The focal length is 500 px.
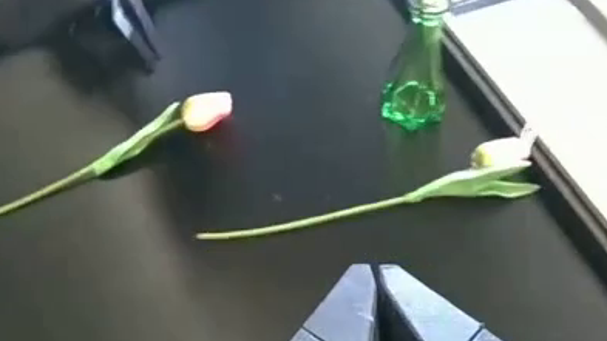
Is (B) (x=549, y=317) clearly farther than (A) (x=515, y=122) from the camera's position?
No

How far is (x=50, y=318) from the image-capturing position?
0.403m

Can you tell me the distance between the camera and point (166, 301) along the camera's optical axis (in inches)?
15.92

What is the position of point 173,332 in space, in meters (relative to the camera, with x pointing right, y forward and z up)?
(-0.101, 0.391, -0.127)

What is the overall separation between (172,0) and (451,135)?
1.173 feet

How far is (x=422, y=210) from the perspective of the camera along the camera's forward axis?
1.416ft

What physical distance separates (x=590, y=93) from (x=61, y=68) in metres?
1.531

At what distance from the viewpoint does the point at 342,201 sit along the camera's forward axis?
0.443m

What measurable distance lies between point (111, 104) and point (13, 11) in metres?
0.188

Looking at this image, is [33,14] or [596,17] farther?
[596,17]

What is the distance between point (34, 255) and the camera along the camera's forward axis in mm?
435

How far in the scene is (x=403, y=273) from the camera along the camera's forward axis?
95mm

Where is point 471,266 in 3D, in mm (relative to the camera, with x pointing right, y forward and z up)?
(139, 401, -79)

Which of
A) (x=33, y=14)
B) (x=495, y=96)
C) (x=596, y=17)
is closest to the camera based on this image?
(x=33, y=14)

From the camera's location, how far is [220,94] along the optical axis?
1.602ft

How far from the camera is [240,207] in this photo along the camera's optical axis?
44.7 cm

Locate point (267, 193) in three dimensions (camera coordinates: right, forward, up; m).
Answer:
(-0.031, 0.453, -0.021)

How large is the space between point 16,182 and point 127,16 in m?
0.192

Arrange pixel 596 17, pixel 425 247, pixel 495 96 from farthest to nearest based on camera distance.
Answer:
pixel 596 17
pixel 495 96
pixel 425 247

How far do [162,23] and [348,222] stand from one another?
0.323 meters

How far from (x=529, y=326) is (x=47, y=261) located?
0.397 meters

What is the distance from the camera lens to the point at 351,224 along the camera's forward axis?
1.410 ft

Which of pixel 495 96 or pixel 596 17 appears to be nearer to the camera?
pixel 495 96
